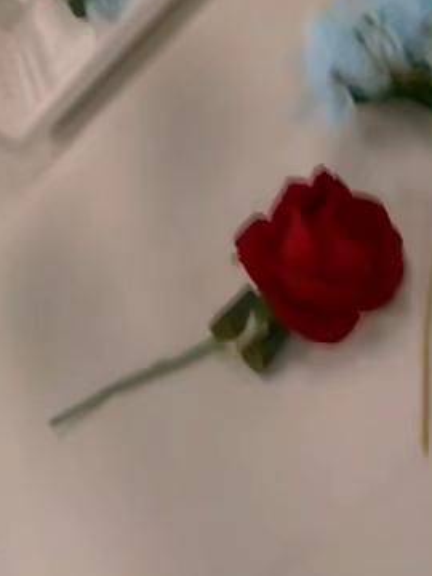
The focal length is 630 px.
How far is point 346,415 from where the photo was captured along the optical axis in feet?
1.224

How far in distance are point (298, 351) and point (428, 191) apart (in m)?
0.126

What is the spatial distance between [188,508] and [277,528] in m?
0.068

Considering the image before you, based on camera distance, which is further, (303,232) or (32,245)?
(32,245)

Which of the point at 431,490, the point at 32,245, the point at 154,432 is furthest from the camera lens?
the point at 32,245

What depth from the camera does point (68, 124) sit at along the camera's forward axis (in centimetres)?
65.2

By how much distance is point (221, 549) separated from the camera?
15.71 inches

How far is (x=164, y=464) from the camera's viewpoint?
44.4 cm

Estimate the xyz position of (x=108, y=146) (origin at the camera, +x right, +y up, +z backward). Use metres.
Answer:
(-0.105, 0.138, -0.596)

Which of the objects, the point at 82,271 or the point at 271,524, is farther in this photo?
the point at 82,271

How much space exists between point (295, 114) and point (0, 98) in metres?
0.371

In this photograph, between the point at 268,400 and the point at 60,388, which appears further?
the point at 60,388

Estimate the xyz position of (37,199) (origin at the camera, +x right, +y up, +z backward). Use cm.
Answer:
(-18.7, 9.3, -64.6)

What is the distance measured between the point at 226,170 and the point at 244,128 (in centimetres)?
3.7

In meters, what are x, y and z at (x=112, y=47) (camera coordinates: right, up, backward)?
(-0.101, 0.235, -0.589)

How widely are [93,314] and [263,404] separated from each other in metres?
0.190

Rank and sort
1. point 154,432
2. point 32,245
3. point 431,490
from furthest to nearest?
point 32,245 > point 154,432 > point 431,490

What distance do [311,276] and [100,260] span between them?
0.258 meters

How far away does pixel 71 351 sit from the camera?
54.0 centimetres

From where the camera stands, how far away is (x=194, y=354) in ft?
1.492

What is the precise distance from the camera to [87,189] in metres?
0.596

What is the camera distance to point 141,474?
1.488ft

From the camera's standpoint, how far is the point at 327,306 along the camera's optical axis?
0.352 m
